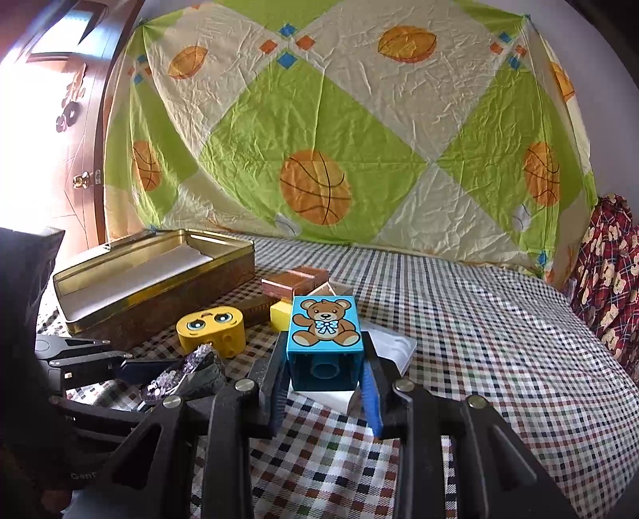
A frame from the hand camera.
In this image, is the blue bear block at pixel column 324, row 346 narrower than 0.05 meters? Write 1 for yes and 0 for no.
1
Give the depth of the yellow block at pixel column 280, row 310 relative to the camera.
0.228 meters.
